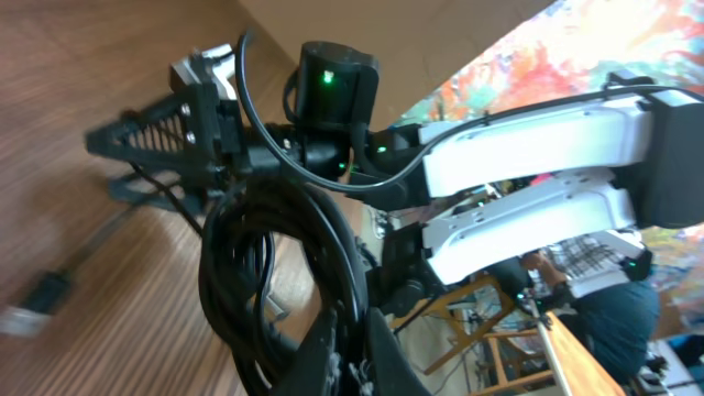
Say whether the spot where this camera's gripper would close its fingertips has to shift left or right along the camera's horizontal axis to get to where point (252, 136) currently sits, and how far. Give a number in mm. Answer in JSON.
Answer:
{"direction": "left", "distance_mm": 77}

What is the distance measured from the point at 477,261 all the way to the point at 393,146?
15.9 centimetres

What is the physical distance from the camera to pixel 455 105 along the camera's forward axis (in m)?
2.405

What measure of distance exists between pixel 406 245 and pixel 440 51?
0.543 m

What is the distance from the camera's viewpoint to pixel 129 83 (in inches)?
16.27

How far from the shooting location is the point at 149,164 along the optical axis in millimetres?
231

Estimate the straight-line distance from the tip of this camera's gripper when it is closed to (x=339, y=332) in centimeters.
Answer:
0.7

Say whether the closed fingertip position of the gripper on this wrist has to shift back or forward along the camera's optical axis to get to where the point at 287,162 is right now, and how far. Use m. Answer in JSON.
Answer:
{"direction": "forward", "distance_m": 0.185}

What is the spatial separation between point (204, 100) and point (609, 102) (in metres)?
0.325

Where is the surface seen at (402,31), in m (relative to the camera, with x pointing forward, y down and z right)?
(0.759, -0.359, 0.106)

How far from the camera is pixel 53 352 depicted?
24.2cm

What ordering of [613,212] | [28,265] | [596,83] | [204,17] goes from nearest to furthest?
1. [28,265]
2. [613,212]
3. [204,17]
4. [596,83]

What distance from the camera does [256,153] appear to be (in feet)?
0.899

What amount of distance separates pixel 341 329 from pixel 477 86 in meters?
2.497

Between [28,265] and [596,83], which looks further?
[596,83]

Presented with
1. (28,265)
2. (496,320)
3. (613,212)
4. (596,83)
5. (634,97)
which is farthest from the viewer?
(596,83)

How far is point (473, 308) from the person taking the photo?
2284 millimetres

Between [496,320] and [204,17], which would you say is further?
[496,320]

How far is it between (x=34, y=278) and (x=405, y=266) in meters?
0.319

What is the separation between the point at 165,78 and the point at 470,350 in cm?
274.0

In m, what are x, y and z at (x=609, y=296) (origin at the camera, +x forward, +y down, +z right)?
(1.972, 0.544, 1.438)

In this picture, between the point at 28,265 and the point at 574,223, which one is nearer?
the point at 28,265

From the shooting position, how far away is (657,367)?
264.8 cm

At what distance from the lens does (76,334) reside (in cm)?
25.7

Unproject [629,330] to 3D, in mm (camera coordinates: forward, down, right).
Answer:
(1925, 718, 1513)

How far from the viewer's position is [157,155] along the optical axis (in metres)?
0.231

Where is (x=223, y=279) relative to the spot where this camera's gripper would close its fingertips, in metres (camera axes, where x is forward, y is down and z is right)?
(0.032, -0.005, -0.045)
